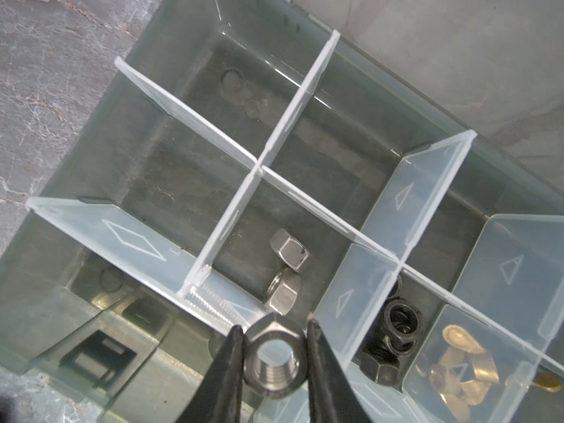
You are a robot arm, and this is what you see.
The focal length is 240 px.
Prompt: Estimate depth: point <161, 121>. Use metres. A rough figure will do.
Response: 0.15 meters

Prompt: am i right that point <501, 200> is further from camera than point <150, 260>
Yes or no?
Response: yes

Prompt: How far is point <537, 141> from me, looking through this camera? Use metres. A rough figure will do.
Response: 0.18 meters

Prompt: I want to know how far point <450, 244> is from the camera. Use metres. A rough figure will do.
Response: 0.17 meters

Prompt: How far back from the lens is point <252, 350>? Use metres. A rough figure will do.
Response: 0.09 meters

Prompt: How far does the camera sit from point <542, 410>? Use metres. A rough figure will do.
Response: 0.16 meters

Prompt: For the log: distance between point <450, 244> and point <537, 141>? Use metres. A rough figure will do.
Response: 0.09 meters

